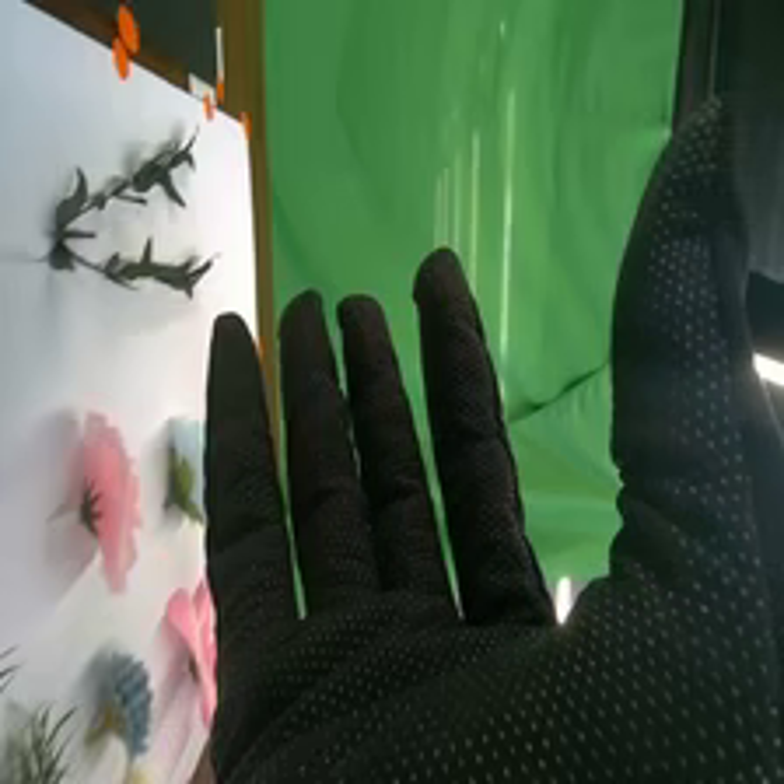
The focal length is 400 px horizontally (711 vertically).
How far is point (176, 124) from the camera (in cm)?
29.3
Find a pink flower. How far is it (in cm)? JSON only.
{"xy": [110, 488], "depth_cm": 19.5}
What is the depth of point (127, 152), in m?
0.240
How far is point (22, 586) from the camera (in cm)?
17.4
